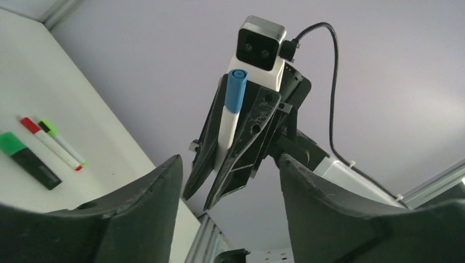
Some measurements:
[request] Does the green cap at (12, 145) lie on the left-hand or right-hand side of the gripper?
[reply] left
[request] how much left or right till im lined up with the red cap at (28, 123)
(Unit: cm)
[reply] left 34.5
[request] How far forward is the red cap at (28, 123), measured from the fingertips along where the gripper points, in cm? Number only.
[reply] 18.2
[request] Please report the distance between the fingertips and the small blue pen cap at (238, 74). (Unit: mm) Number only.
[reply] 55
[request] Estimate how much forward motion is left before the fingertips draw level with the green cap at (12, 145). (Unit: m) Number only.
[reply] 0.123
